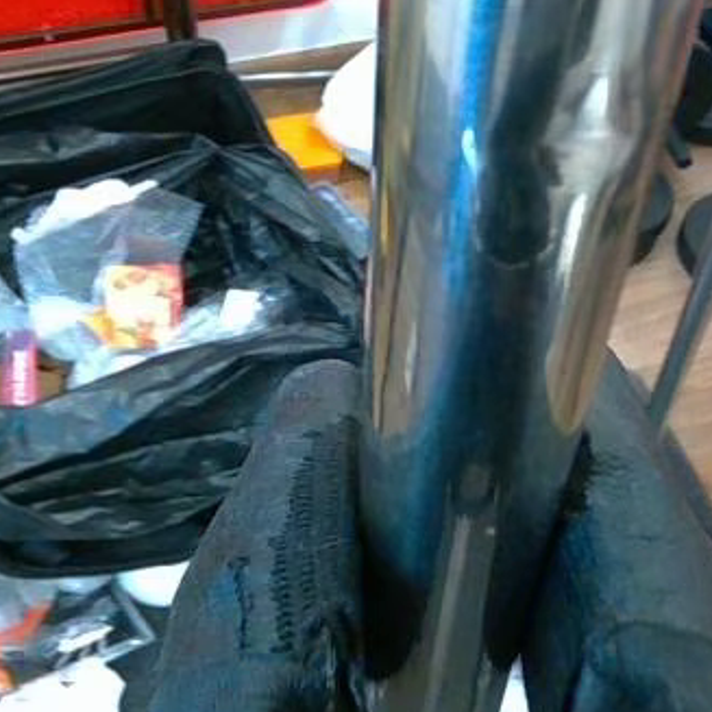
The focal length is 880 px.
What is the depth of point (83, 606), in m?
0.78
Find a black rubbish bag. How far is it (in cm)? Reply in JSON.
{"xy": [103, 475], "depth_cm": 71.4}
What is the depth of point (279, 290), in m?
0.83
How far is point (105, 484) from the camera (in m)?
0.72
